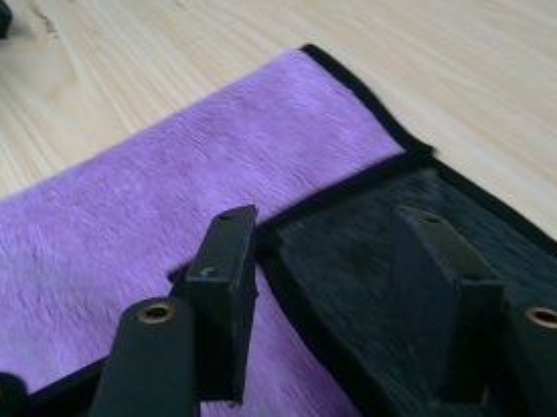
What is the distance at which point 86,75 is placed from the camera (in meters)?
0.255

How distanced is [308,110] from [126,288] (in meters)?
0.116

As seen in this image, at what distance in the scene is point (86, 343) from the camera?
15.1cm

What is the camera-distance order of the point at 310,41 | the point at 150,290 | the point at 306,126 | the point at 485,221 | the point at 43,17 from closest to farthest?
the point at 150,290 → the point at 485,221 → the point at 306,126 → the point at 310,41 → the point at 43,17

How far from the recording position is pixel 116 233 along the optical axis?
0.579 feet

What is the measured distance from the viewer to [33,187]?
185 mm

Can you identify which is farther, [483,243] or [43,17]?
[43,17]

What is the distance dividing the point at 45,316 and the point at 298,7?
9.44 inches

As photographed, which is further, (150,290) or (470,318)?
(150,290)

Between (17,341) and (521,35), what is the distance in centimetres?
30.6

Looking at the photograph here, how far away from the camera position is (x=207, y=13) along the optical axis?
290mm

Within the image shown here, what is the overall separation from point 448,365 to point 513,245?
123mm

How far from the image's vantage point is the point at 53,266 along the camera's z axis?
16.8 cm

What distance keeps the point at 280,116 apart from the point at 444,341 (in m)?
0.154

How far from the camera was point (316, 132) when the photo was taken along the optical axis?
205 mm

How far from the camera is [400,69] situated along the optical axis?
251 mm

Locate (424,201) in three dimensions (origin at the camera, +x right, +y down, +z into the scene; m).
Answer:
(0.062, -0.003, 0.187)

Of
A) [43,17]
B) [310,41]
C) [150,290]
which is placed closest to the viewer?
[150,290]

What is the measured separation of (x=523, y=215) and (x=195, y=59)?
19.4 cm

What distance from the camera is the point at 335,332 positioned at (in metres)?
0.153

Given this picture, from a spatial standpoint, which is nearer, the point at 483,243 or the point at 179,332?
the point at 179,332

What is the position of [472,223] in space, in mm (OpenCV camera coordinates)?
(81, 6, 183)

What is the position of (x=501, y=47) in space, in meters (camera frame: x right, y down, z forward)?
(0.133, -0.096, 0.261)
